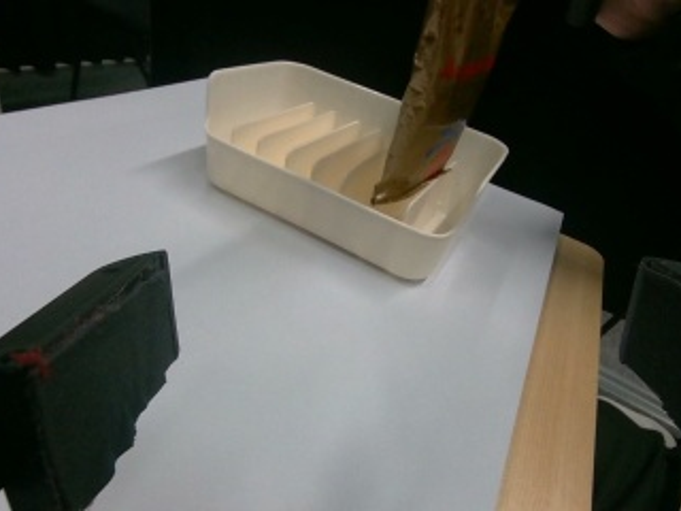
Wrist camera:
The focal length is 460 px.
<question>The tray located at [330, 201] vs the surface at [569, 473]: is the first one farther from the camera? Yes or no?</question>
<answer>yes</answer>
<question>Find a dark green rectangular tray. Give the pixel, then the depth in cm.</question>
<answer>dark green rectangular tray not found</answer>
